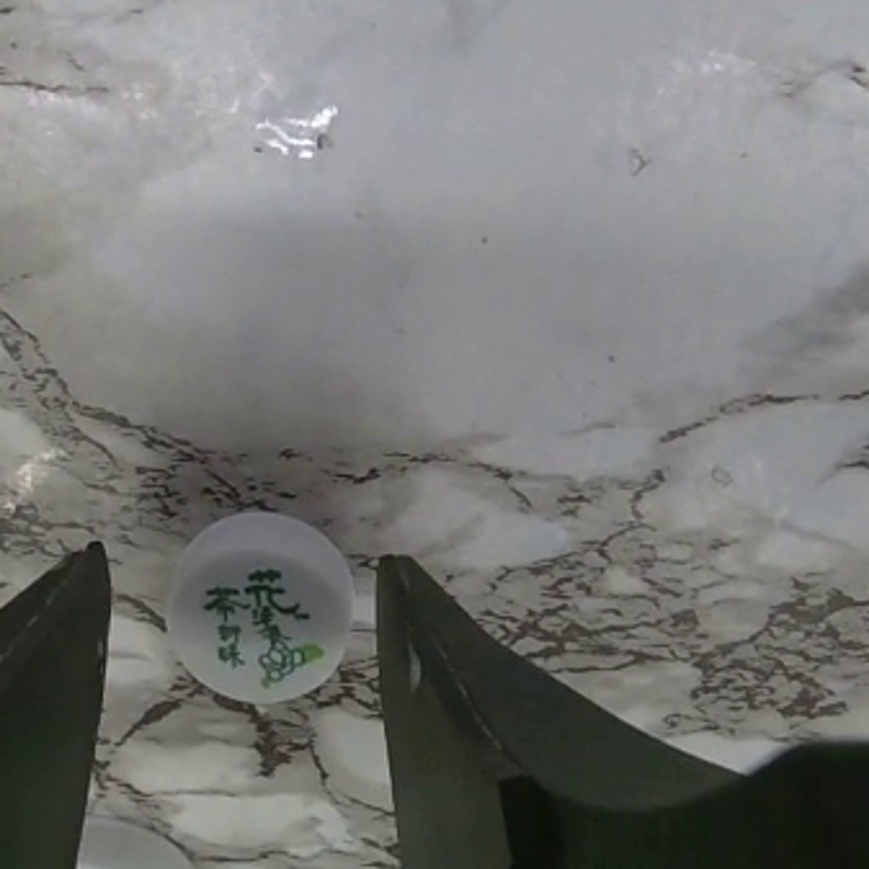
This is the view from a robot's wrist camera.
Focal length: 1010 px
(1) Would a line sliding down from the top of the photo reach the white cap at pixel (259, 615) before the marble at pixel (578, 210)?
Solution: No
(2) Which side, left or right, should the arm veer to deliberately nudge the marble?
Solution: Right
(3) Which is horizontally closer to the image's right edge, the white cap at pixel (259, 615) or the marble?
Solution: The marble
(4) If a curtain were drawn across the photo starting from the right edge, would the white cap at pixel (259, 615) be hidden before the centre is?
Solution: No
